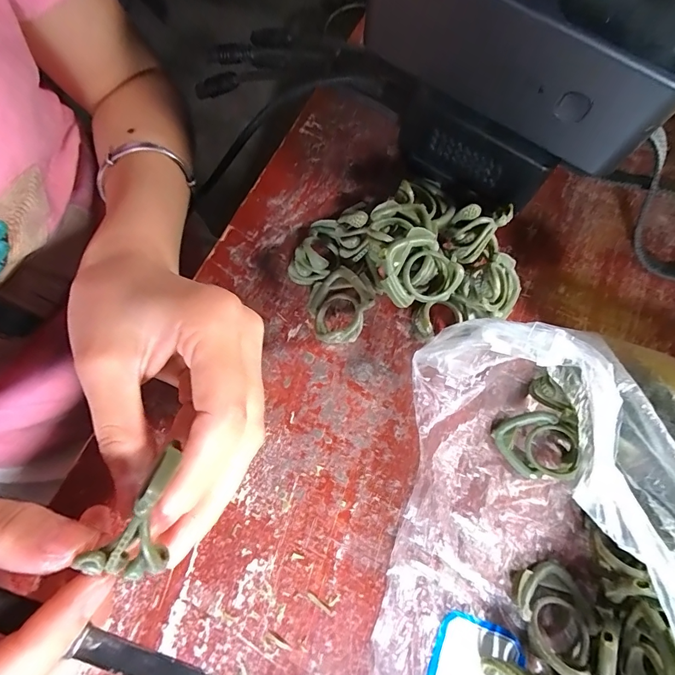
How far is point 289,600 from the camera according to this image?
172 millimetres

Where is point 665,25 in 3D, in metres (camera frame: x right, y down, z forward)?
(0.107, -0.102, 0.128)

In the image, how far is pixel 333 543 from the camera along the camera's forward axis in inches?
7.02

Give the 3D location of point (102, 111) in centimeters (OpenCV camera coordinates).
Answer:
(-14.6, -14.0, 24.3)

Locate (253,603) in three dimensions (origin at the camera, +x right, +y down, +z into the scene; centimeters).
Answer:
(-3.7, 11.7, 17.1)

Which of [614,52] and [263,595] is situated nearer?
[614,52]

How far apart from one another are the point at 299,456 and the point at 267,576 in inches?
2.07

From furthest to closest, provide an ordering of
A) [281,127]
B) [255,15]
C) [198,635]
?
[255,15]
[281,127]
[198,635]

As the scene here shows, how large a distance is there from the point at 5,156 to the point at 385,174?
0.182 meters

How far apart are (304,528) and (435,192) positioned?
0.612 feet

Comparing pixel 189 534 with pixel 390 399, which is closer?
pixel 189 534

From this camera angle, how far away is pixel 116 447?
0.432ft

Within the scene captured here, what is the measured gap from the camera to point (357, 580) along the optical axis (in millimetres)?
175

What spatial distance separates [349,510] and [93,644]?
0.103m

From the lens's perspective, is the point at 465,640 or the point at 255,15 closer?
the point at 465,640

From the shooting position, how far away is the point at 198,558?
17.5cm

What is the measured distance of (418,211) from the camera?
0.643 ft

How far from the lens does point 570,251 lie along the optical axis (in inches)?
8.58

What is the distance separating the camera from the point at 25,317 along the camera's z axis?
9.59 inches

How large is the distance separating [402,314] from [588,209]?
0.129 meters

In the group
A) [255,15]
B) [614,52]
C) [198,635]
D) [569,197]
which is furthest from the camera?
[255,15]

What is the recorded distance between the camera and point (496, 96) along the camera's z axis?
16.7 cm

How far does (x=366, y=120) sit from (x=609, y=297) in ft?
0.558
